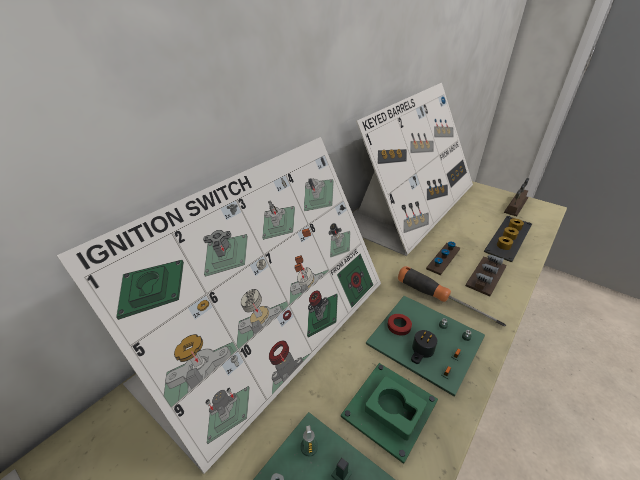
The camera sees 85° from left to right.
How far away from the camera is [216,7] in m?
0.437

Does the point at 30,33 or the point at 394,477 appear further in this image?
the point at 394,477

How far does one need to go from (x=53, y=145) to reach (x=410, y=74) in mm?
822

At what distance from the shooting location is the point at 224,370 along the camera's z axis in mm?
450

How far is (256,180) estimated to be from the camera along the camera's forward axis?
511 mm

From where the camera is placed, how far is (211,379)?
0.438 m

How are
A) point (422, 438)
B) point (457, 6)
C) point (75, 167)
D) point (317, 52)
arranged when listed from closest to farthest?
point (75, 167) < point (422, 438) < point (317, 52) < point (457, 6)

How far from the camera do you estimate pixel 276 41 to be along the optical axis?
1.739 feet

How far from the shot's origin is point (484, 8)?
1.157 metres

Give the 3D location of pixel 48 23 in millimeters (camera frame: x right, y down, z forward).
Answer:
(-246, -196, 319)

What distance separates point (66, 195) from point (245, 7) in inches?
12.87

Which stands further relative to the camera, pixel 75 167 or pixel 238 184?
pixel 238 184

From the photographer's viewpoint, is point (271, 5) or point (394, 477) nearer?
point (394, 477)

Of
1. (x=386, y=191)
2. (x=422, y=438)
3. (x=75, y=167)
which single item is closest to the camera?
(x=75, y=167)

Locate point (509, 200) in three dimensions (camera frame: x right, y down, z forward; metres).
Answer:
(0.521, -0.109, 0.966)

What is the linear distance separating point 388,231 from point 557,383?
1149mm

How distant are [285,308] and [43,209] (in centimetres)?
31.5

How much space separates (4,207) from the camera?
34.2cm

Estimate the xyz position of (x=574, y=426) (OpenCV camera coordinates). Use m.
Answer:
(0.925, 0.678, 1.279)

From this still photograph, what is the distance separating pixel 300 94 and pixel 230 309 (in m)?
0.385

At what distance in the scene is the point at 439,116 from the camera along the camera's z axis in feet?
3.037

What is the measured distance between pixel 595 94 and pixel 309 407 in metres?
1.807

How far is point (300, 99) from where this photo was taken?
0.618m
